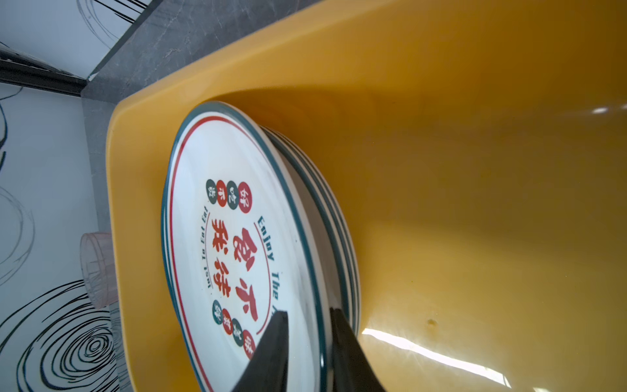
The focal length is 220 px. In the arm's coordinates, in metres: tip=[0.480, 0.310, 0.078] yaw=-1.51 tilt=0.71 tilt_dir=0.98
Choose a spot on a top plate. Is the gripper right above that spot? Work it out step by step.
Top plate: at (236, 238)
Going straight down, the gripper lands at: (303, 320)
Offset right in the image ≈ -0.070 m
Offset up in the image ≈ 0.019 m
Image right, in the arm's axes = (cos(yaw), sin(yaw)) = (cos(-1.51), sin(-1.51)) = (0.061, -0.998)
Image up, in the arm's axes = (-sin(yaw), cos(yaw)) = (0.998, 0.061)
Move = offset right · image right + offset up · image up = -0.070 · (0.061, -0.998) + 0.019 · (0.998, 0.061) = (0.015, 0.071) m
Goal = tip + move = (0.480, 0.310) + (0.015, 0.071) = (0.495, 0.381) m
Length of the move = √(0.015² + 0.071²) = 0.073 m
Lined up (within 0.02 m)? 0.073 ≥ 0.02, so no
